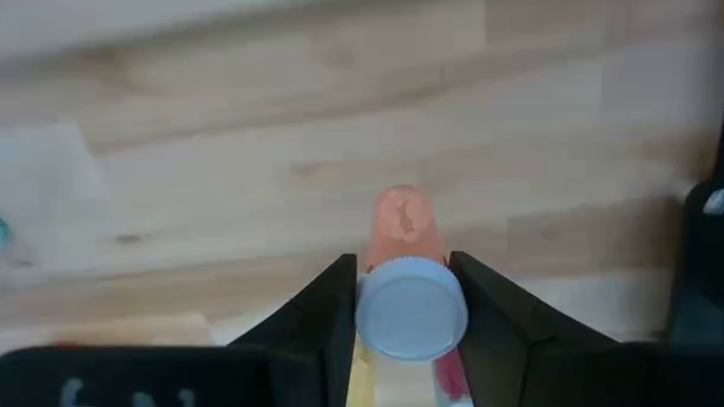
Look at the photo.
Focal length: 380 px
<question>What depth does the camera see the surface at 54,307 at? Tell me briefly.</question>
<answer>Estimated at 250 mm.</answer>
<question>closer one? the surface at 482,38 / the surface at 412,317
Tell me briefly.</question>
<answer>That's the surface at 412,317.</answer>
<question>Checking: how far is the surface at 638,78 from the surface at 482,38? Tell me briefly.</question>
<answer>Roughly 74 mm.</answer>
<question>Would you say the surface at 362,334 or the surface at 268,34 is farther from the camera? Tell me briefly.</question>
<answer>The surface at 268,34 is farther.</answer>
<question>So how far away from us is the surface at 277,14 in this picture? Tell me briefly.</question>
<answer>Close to 171 mm.</answer>
